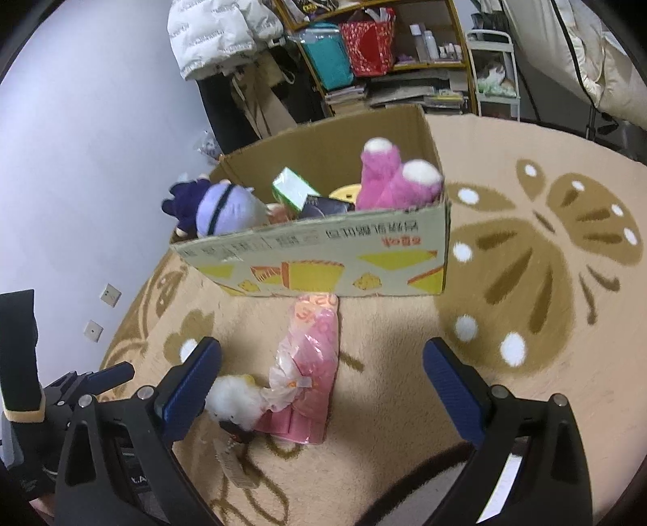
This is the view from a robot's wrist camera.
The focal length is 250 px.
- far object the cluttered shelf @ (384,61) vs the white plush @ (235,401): The cluttered shelf
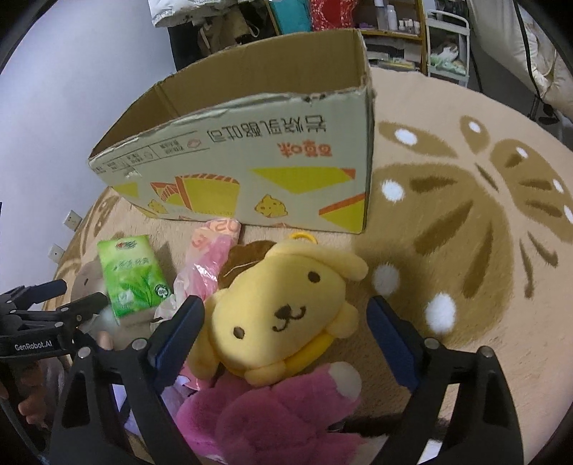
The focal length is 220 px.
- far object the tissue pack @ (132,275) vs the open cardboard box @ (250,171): The tissue pack
